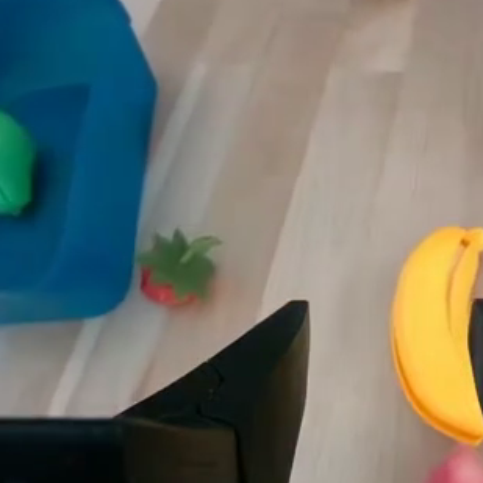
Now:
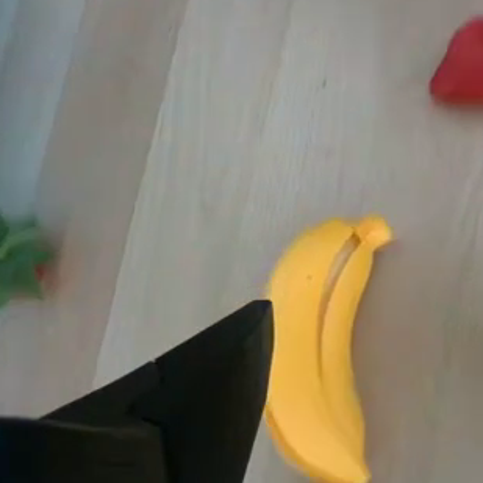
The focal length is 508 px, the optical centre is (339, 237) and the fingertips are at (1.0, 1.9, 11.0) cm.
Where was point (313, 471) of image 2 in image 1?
[446, 429]
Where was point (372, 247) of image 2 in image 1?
[478, 249]
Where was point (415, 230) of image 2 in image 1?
out of view
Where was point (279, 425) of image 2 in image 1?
[412, 389]
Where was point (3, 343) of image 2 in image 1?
[168, 340]
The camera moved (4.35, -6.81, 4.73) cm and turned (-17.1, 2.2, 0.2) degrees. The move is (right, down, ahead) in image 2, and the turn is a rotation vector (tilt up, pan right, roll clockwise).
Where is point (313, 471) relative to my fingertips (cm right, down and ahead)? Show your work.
In image 1: (446, 429)
Lens distortion: small
With the camera's turn undone = (446, 429) rotated by (17.1, -2.2, -0.2) degrees = (420, 268)
Shift in y = 268 - 471 = -203 px
Pixels from centre = 268 - 237 = 31 px
Depth = (focal length * move down - pixels from centre * move ahead) / shift = (508 * (-6.81) - 31 * 4.73) / (-203) = (-3459.48 - 146.63) / (-203) = -3606.11 / (-203) = 17.8 cm
Right of the camera = (x - centre x) * depth / focal length = (313 - 339) * 17.8 / 508 = -0.9 cm
Down from the camera = (y - centre y) * depth / focal length = (471 - 237) * 17.8 / 508 = 8.2 cm
From the fingertips = (right, down, depth) - fingertips = (-0.9, 8.2, 17.8) - (1.0, 1.9, 11.0) = (-1.9, 6.3, 6.8) cm
Is that point where the fingertips would close? no
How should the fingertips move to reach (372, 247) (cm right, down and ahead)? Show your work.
In image 1: (478, 249)
Lens distortion: small
With the camera's turn undone = (478, 249) rotated by (17.1, -2.2, -0.2) degrees = (462, 94)
Shift in y = 94 - 247 = -153 px
Pixels from centre = 94 - 237 = -143 px
Depth = (focal length * move down - pixels from centre * move ahead) / shift = (508 * (-6.81) - (-143) * 4.73) / (-153) = (-3459.48 - (-676.39)) / (-153) = -2783.09 / (-153) = 18.2 cm
Right of the camera = (x - centre x) * depth / focal length = (372 - 339) * 18.2 / 508 = 1.2 cm
Down from the camera = (y - centre y) * depth / focal length = (247 - 237) * 18.2 / 508 = 0.4 cm
From the fingertips = (right, down, depth) - fingertips = (1.2, 0.4, 18.2) - (1.0, 1.9, 11.0) = (0.2, -1.5, 7.2) cm
Is that point where the fingertips would close? no
